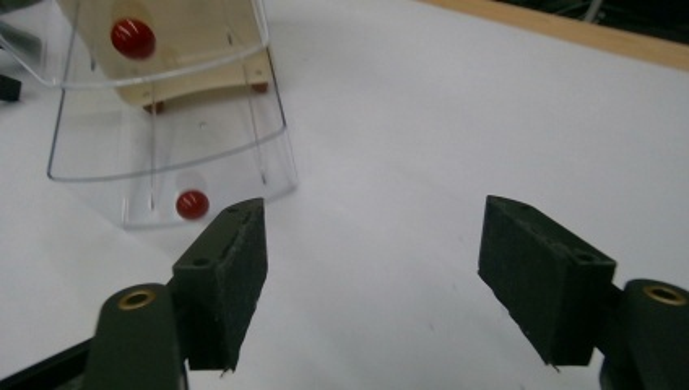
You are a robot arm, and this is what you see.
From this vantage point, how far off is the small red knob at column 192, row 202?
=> That's 19 centimetres.
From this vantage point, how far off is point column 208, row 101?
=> That's 31 centimetres.
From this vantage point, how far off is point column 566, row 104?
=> That's 28 centimetres.
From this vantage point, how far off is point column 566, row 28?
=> That's 37 centimetres.
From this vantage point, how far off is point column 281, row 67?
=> That's 34 centimetres.
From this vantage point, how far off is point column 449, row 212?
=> That's 22 centimetres.
